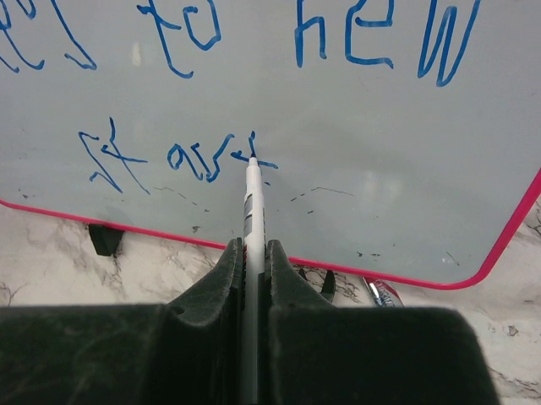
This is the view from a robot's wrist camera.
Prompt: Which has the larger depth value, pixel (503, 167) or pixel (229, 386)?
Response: pixel (503, 167)

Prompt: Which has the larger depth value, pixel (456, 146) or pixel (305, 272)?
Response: pixel (305, 272)

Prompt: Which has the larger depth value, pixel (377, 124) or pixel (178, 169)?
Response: pixel (178, 169)

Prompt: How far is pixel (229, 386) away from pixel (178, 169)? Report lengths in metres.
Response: 0.158

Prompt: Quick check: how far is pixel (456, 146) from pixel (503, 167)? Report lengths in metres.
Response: 0.024

